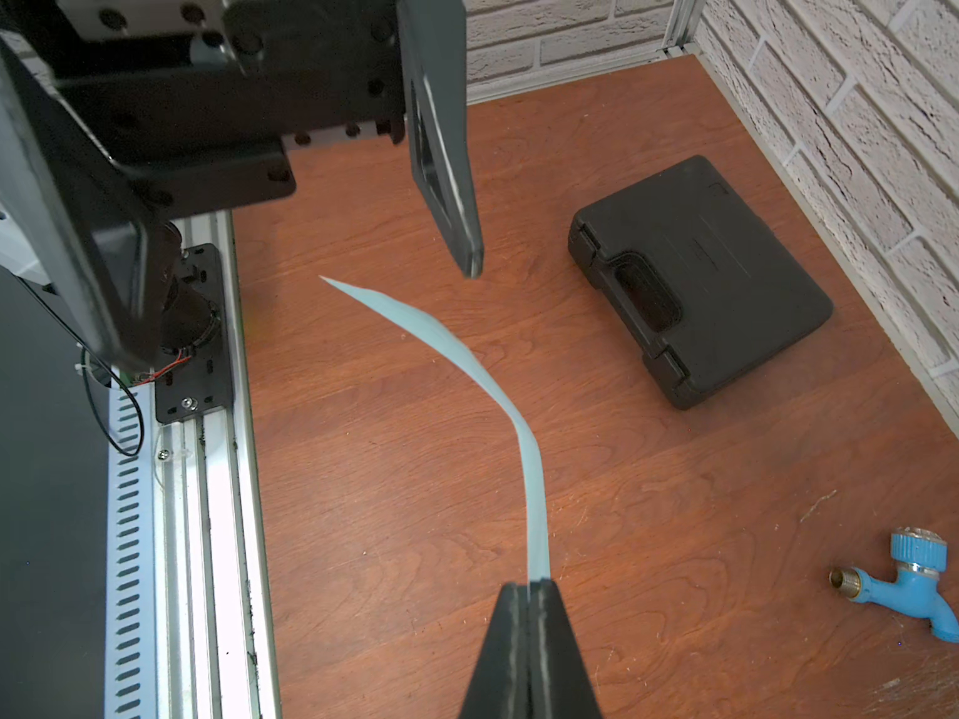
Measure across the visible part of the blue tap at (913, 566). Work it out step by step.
Real size ≈ 7.5 cm
Edges: (894, 611), (929, 531)
Size in the image = √((929 - 894)² + (611 - 531)²) = 87 px
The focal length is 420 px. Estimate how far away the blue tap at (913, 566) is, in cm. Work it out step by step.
Depth = focal length · real size / size in the image = 420 · 7.5 / 87 = 36.2 cm
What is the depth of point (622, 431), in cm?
44.7
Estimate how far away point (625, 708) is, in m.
0.365
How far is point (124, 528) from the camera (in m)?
0.400
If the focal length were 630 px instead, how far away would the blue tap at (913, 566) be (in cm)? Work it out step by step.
Depth = focal length · real size / size in the image = 630 · 7.5 / 87 = 54.3 cm
